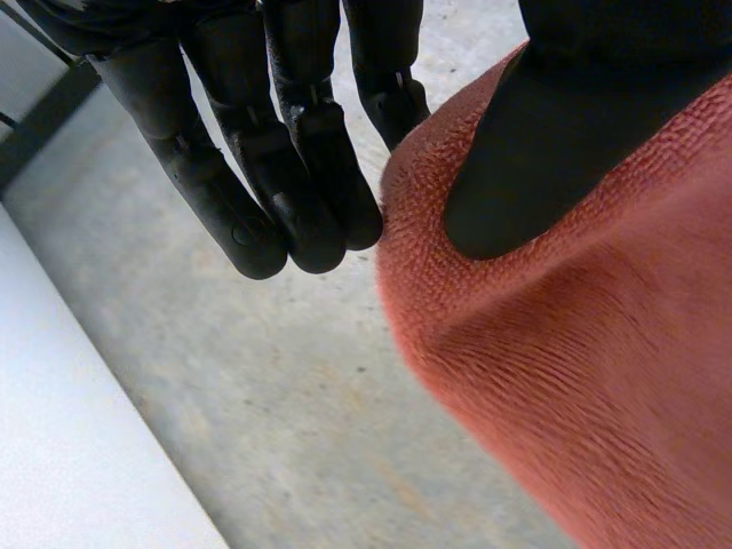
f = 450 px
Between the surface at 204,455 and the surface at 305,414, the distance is 172 mm.
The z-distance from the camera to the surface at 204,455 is 657 mm.
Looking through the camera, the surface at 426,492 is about 544 mm away.
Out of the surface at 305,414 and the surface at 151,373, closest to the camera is the surface at 305,414.
